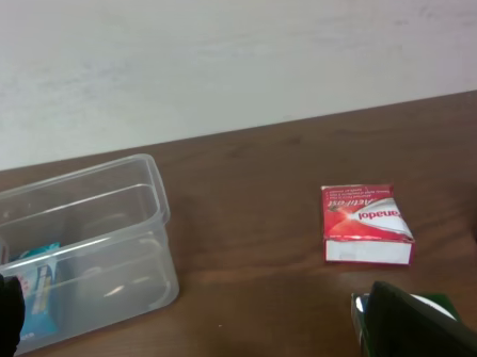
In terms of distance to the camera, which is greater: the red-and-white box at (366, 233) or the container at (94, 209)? Farther: the container
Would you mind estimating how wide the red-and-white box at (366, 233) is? It measures about 2.6 in.
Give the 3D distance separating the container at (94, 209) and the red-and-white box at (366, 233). About 10.5 in, straight-line.
